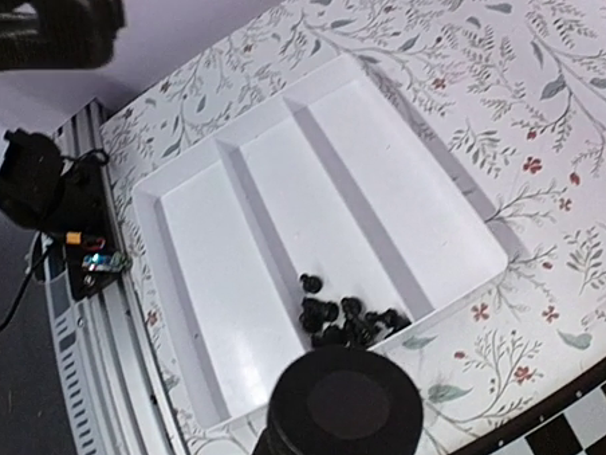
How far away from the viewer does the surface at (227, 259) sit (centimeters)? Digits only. 41.9
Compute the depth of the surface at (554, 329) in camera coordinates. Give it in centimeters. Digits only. 29.8
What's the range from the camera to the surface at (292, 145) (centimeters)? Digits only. 44.8
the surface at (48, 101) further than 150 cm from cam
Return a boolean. False
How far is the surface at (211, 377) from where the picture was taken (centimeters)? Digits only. 37.3
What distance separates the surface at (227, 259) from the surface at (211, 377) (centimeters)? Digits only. 10.9
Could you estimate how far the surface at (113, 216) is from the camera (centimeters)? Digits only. 50.4
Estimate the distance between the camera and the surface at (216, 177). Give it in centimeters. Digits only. 46.6
